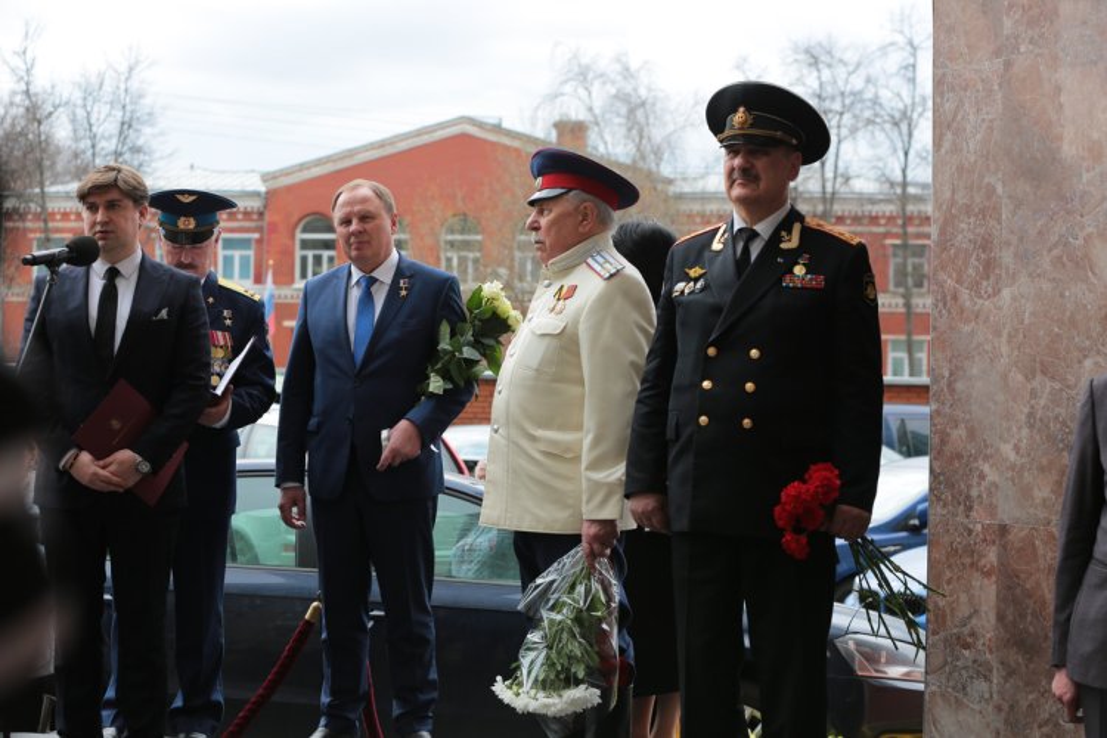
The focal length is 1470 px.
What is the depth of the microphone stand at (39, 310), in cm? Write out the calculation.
Edges: (50, 261), (22, 368)
Physical span across the view: about 37.7 cm
Span in pixels = sqrt((50 - 22)^2 + (368 - 261)^2) = 111 px
Distance = focal length * physical span / span in pixels = 1470 * 37.7 / 111 = 499.3 cm
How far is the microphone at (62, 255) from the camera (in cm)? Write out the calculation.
Edges: (23, 257), (99, 252)
Physical span across the view: about 25.2 cm
Span in pixels = sqrt((99 - 23)^2 + (257 - 252)^2) = 76 px
Distance = focal length * physical span / span in pixels = 1470 * 25.2 / 76 = 487.4 cm
